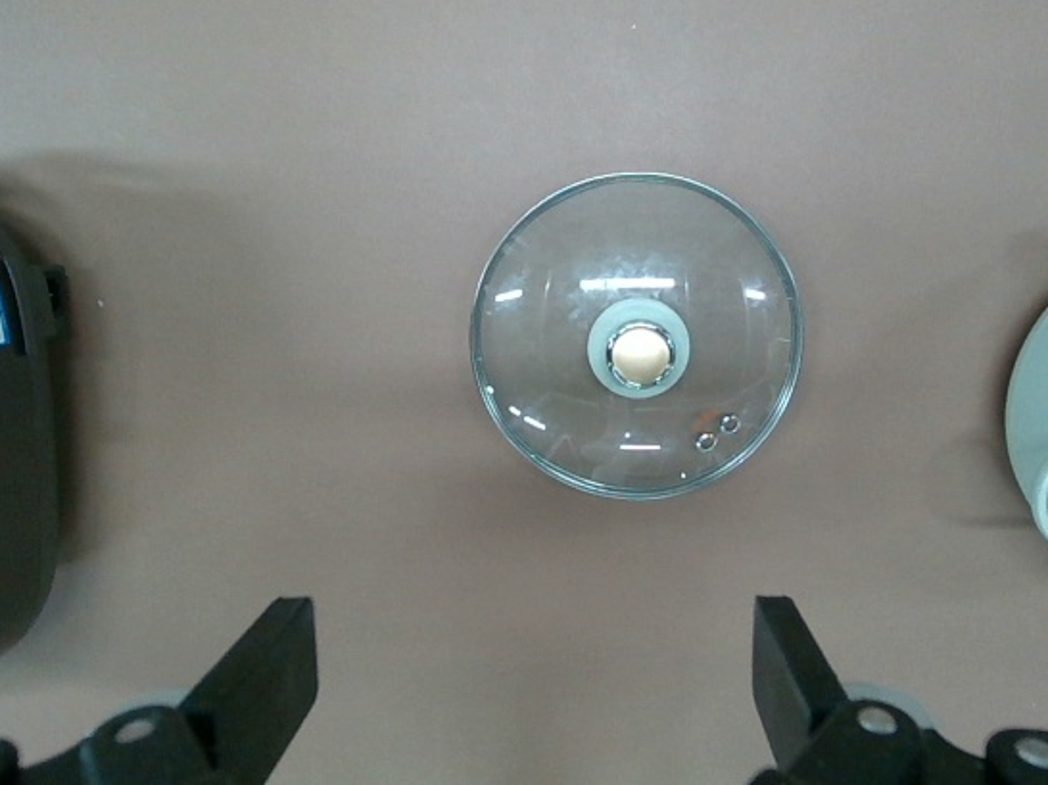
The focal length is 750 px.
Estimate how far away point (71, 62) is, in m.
0.518
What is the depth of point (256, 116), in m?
0.520
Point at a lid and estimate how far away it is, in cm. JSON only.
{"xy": [640, 323], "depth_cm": 51.3}
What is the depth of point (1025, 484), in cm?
48.4
